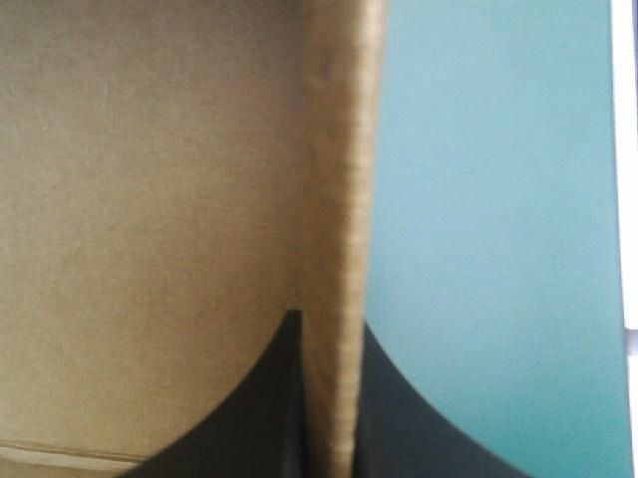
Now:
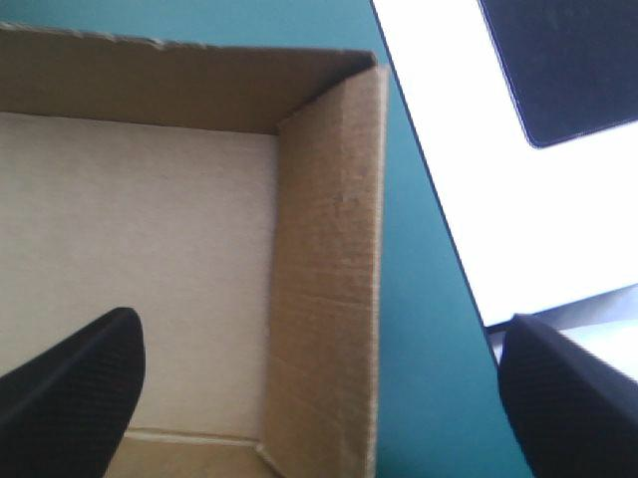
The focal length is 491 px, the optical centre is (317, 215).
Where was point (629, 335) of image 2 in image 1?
out of view
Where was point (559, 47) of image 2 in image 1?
out of view
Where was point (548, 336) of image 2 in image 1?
on the gripper
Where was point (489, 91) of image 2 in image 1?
out of view
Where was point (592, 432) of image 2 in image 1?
on the gripper
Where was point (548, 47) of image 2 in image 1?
out of view
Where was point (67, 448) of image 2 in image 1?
on the gripper
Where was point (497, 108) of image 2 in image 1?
out of view
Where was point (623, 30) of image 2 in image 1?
out of view
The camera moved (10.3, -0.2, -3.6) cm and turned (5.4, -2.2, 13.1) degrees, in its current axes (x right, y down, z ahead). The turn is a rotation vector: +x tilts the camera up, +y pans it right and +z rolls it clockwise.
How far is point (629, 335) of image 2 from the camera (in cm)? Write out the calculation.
Same point in image 1: out of view, so can't triangulate
Depth ≈ 29.0 cm
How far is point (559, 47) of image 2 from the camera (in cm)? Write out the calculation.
Same point in image 1: out of view, so can't triangulate
Depth ≈ 31.3 cm
